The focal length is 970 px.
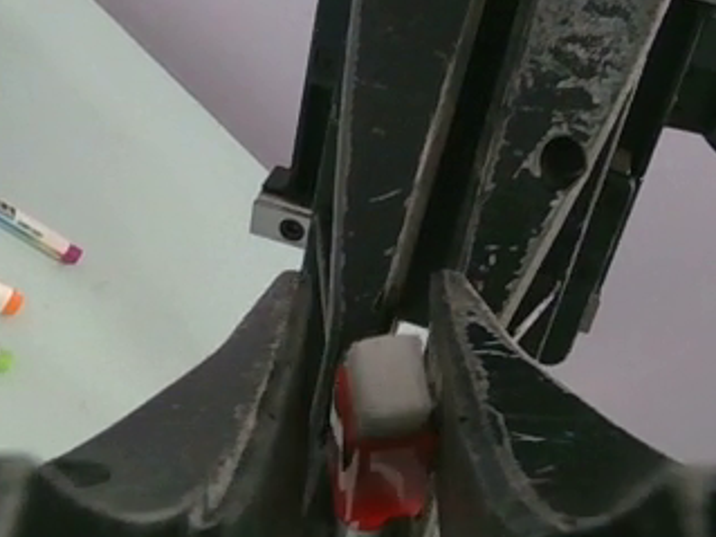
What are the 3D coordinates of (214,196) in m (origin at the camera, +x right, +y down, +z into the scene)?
(-0.090, -0.046, 0.612)

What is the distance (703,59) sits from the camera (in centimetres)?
23.3

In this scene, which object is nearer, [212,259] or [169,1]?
[212,259]

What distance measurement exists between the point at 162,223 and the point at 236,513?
0.495 metres

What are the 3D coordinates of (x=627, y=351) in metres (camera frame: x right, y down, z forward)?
(0.202, 0.061, 0.726)

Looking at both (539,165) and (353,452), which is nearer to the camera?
(353,452)

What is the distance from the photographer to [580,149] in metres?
0.158

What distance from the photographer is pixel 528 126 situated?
0.517 ft

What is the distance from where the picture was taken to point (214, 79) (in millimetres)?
704

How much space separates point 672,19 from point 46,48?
48.3 cm

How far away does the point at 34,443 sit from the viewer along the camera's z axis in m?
0.411

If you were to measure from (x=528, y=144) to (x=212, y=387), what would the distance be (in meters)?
0.079

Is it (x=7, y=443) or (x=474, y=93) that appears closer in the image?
(x=474, y=93)

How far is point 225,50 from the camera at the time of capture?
692 millimetres

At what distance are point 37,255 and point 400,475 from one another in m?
0.380

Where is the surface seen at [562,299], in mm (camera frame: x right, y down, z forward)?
(41, 6, 195)

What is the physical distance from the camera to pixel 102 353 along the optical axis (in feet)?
1.530

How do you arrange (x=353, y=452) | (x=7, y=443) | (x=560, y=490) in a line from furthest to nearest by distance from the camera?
(x=7, y=443)
(x=353, y=452)
(x=560, y=490)

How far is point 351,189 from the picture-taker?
0.524 feet

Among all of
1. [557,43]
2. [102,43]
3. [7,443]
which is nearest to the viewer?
[557,43]

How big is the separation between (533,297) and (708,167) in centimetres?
51.9

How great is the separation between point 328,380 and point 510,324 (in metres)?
0.036

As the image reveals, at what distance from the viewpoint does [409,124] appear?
0.160 meters
